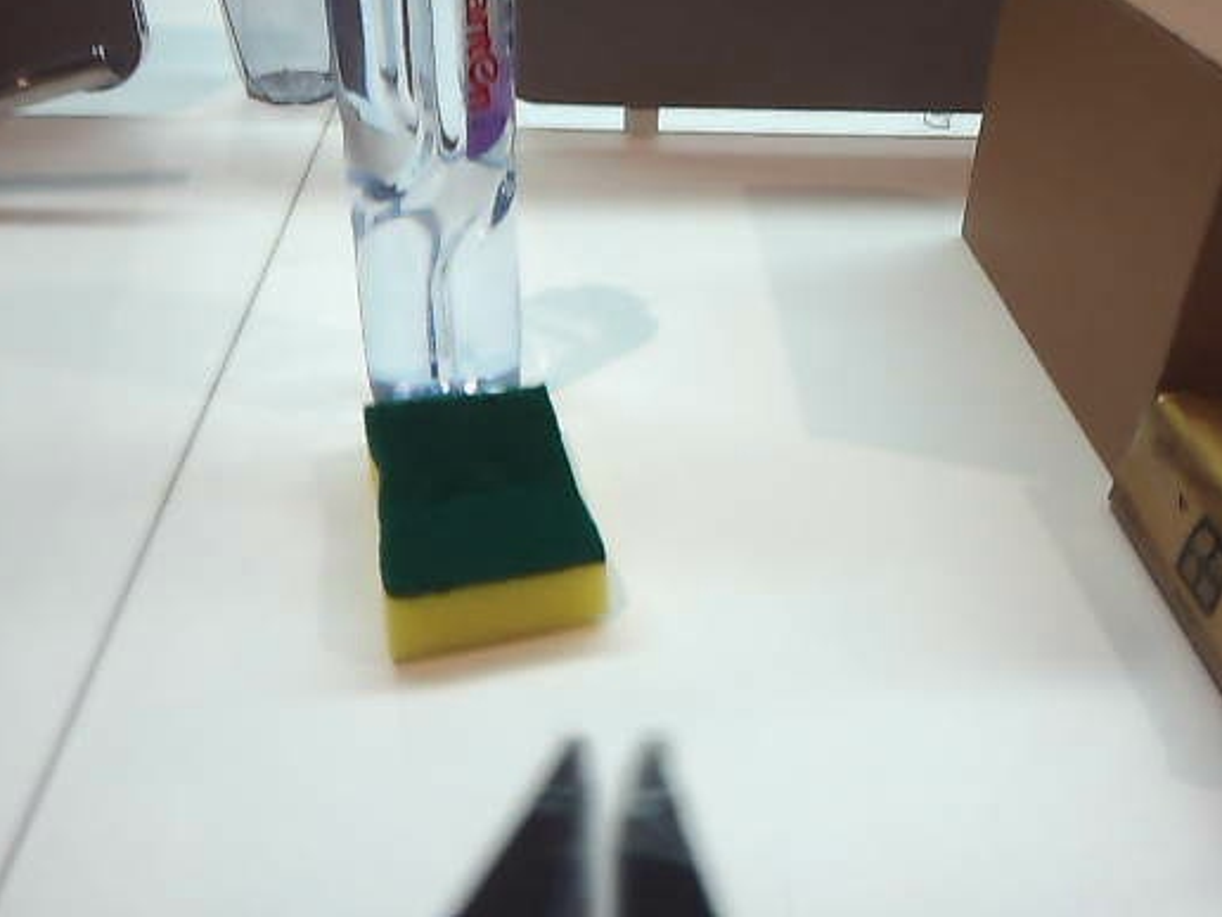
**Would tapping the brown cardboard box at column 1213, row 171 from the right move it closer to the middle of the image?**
yes

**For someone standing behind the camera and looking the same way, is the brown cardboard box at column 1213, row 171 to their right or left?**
right

